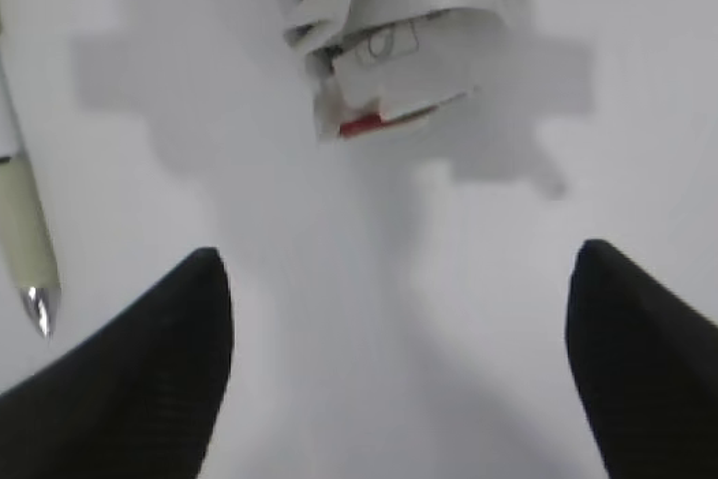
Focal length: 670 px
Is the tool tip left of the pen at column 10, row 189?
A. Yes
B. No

B

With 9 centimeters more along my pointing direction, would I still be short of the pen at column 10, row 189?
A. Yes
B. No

B

